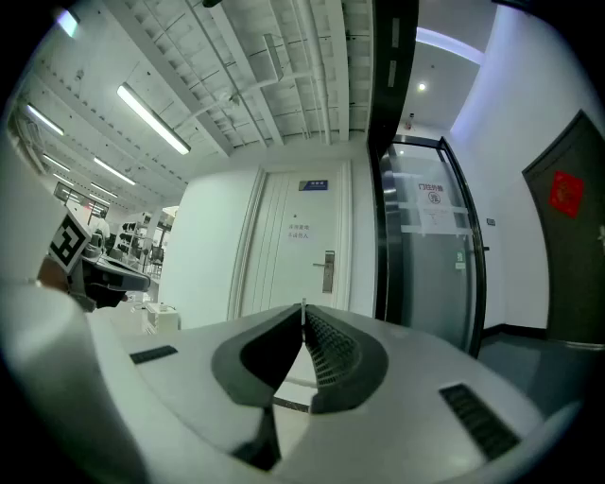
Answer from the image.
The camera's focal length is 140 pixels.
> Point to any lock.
(327, 270)
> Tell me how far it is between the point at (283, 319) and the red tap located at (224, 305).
There isn't a red tap in this view.
